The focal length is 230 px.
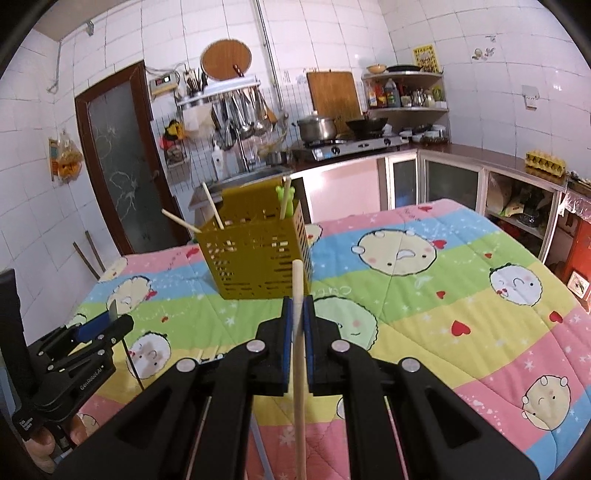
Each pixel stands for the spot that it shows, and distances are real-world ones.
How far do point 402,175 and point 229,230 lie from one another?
1477 millimetres

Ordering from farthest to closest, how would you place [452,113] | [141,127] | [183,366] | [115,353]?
1. [452,113]
2. [141,127]
3. [115,353]
4. [183,366]

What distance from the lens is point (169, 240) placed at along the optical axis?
1.619 metres

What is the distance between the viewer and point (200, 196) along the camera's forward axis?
1.179 meters

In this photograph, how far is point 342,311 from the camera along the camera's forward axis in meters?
0.296

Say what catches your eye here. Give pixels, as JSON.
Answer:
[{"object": "wooden chopstick", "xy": [297, 332]}]

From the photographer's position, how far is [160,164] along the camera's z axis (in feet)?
4.471

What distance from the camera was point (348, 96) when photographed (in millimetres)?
1606

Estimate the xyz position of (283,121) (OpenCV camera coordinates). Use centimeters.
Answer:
(-9.7, -88.5, 149.6)

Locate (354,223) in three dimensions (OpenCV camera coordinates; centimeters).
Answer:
(12.8, -4.2, 48.8)

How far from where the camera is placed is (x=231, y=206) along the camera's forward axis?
369 millimetres

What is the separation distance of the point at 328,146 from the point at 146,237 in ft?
4.976

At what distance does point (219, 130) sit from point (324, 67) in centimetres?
101.8

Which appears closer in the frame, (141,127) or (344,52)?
(141,127)

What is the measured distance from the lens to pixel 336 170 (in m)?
1.312

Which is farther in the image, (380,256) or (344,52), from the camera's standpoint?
(344,52)

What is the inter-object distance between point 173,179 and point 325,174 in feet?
3.522

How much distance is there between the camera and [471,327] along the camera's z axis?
7.97 inches
